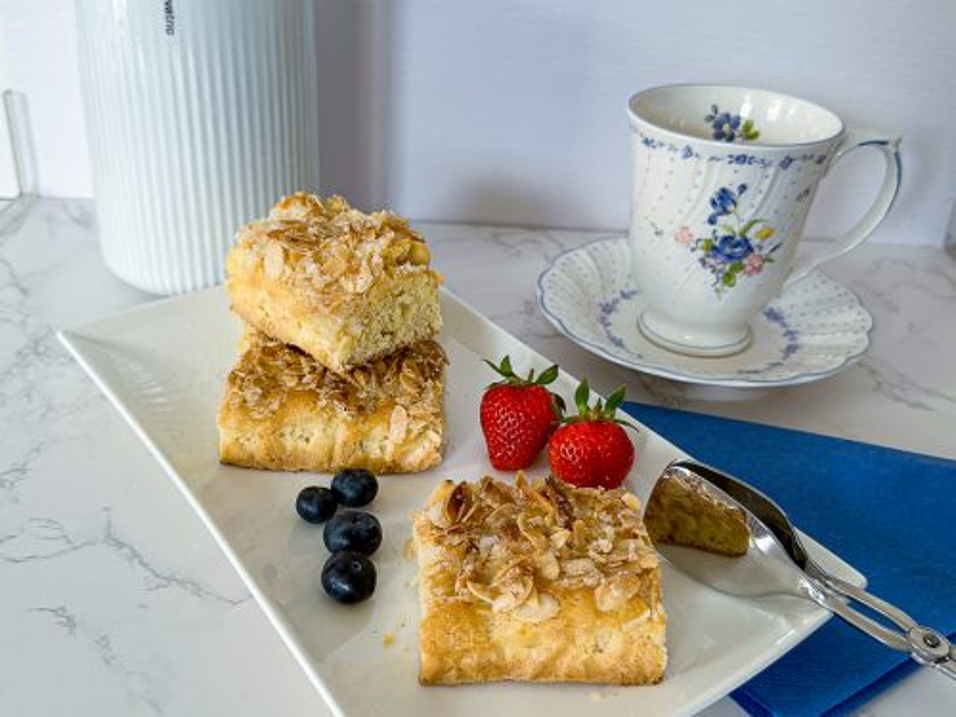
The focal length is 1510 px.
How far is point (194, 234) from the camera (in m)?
0.610
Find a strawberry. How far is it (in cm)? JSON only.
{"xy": [519, 415], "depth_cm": 51.7}
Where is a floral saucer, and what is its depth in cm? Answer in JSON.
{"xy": [771, 352], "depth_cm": 61.3}
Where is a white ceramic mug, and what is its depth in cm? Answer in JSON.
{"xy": [731, 205], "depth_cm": 56.9}
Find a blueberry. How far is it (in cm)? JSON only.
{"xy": [352, 532], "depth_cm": 47.3}
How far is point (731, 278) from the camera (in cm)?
58.9
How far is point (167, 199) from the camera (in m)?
0.599
